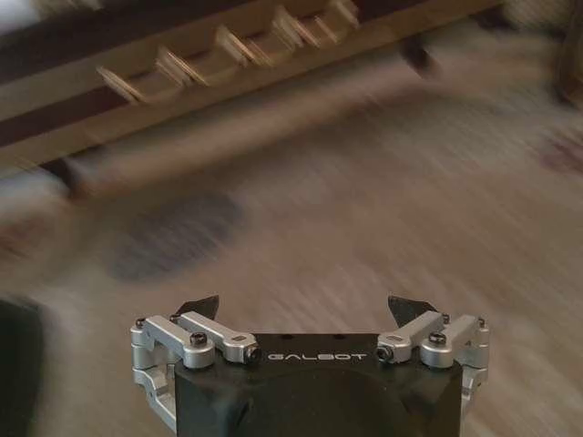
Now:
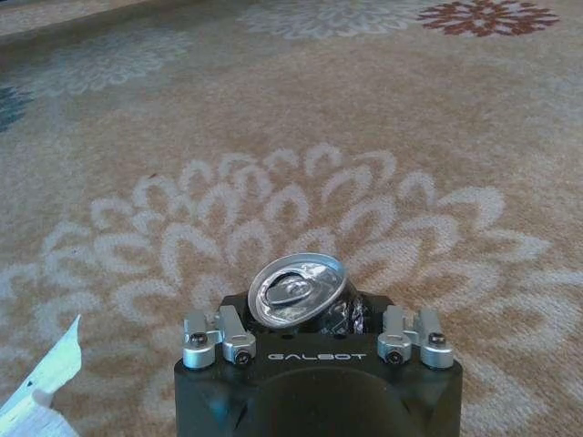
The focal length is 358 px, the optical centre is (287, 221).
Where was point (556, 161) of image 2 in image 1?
[565, 283]
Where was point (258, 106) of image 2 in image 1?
[368, 214]
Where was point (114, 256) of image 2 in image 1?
[282, 308]
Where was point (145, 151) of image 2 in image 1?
[297, 242]
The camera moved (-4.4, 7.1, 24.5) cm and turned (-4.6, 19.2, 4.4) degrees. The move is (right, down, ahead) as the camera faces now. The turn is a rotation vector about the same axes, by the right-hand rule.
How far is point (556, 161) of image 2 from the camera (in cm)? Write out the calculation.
In image 1: (565, 283)
Lens distortion: small
Corrected for the turn = (565, 283) rotated by (4.6, -19.2, -4.4) degrees = (409, 232)
Disparity in x = 409 − 556 = -147 px
Pixels from centre = 409 − 287 = 122 px
Depth = (focal length × move right − pixels from centre × move ahead) / disparity = (358 × (-4.4) − 122 × 24.5) / (-147) = (-1575.2 − 2989) / (-147) = -4564.2 / (-147) = 31.0 cm
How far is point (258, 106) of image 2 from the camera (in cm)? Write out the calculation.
In image 1: (368, 214)
Lens distortion: small
Corrected for the turn = (368, 214) rotated by (4.6, -19.2, -4.4) degrees = (245, 184)
Disparity in y = 184 − 106 = 78 px
Pixels from centre = 184 − 221 = -37 px
Depth = (focal length × move down − pixels from centre × move ahead) / disparity = (358 × 7.1 − (-37) × 24.5) / 78 = (2541.8 − (-906.5)) / 78 = 3448.3 / 78 = 44.2 cm
